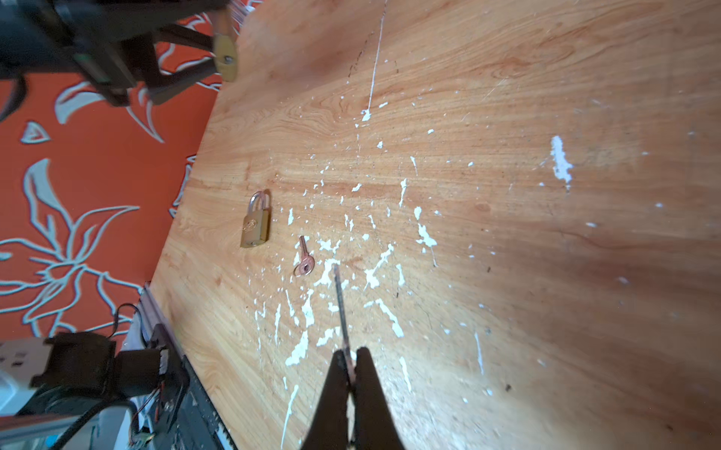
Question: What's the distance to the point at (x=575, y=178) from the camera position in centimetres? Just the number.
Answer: 14.1

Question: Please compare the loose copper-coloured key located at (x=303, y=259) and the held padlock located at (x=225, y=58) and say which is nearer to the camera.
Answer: held padlock

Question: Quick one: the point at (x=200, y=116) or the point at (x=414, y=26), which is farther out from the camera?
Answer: point at (x=200, y=116)

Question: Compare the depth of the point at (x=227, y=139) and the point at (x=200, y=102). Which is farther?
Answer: point at (x=200, y=102)

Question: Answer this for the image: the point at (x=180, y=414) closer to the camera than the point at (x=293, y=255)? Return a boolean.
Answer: False

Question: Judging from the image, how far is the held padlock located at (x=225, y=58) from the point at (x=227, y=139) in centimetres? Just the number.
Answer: 37.7

